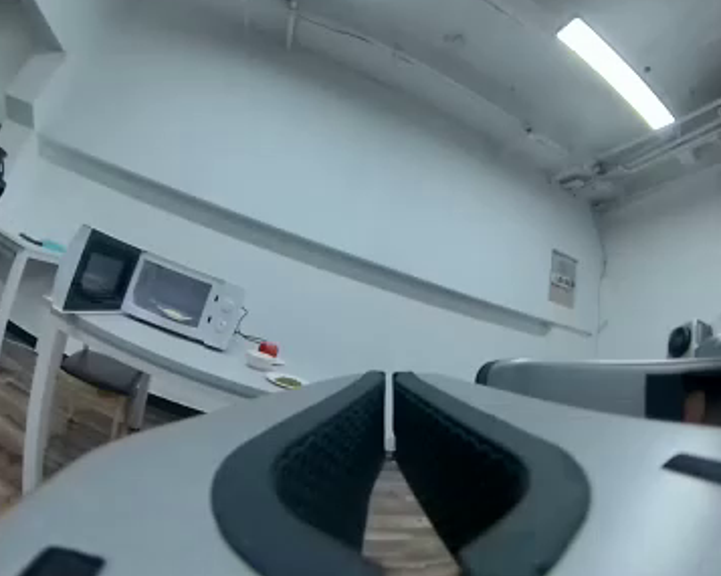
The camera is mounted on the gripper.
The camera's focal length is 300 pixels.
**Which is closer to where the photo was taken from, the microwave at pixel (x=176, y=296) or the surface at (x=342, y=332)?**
That would be the microwave at pixel (x=176, y=296).

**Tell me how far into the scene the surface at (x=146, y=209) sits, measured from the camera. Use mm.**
About 1959 millimetres.

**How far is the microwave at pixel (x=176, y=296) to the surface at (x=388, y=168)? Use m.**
It comes to 1.876 metres.

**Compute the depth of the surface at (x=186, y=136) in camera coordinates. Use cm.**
I'd say 192.0 centimetres.

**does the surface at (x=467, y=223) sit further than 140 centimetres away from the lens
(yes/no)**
Yes

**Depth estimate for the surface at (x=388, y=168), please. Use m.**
I'd estimate 2.346 metres.

